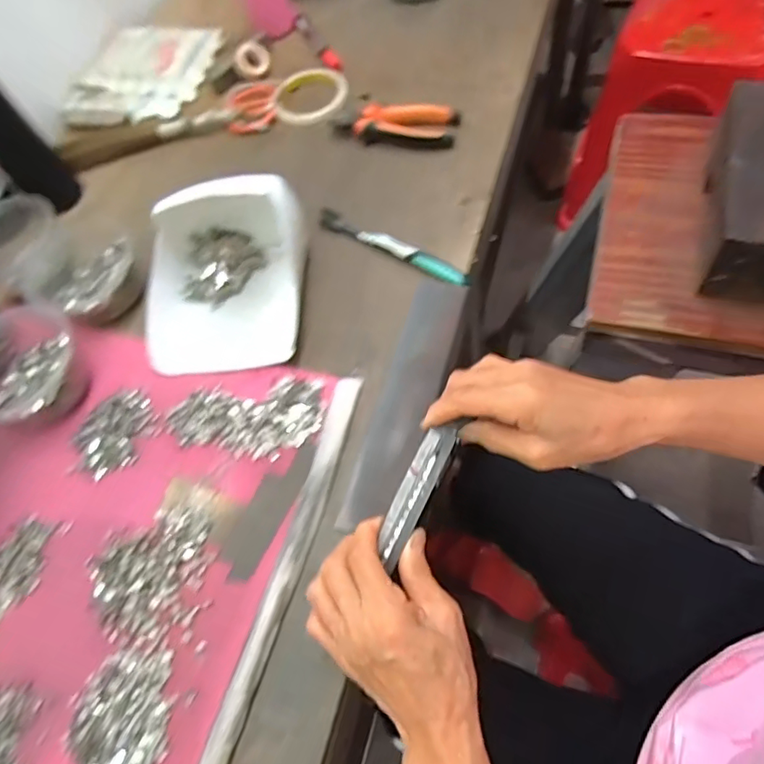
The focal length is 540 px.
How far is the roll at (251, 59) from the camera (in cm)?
71.9
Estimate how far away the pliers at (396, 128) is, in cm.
62.4
